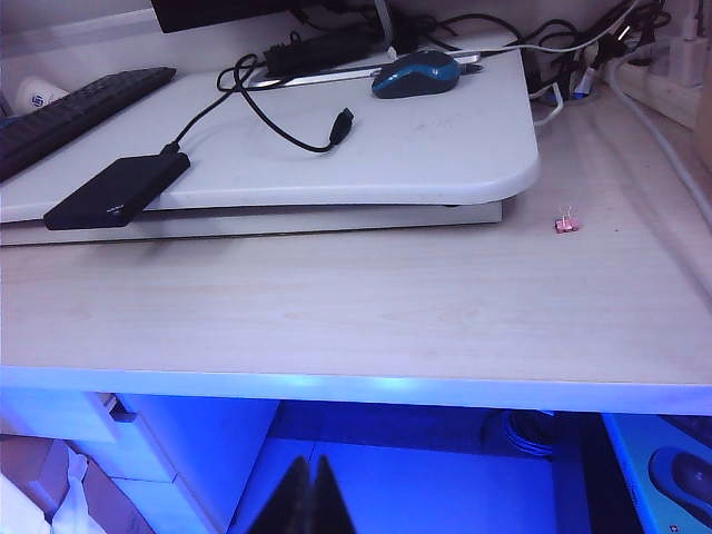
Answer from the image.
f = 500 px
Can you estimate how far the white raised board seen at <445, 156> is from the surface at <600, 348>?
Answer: 19.2 cm
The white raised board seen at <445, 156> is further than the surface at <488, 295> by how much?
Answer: 5.8 cm
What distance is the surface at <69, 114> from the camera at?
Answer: 67.2 cm
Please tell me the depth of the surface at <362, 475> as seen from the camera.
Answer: 106.8 cm
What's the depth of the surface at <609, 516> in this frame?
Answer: 54.2 cm
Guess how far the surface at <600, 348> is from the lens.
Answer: 29.7 cm
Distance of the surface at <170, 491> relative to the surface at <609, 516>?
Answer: 65.3 cm
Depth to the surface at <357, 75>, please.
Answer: 65.3 cm
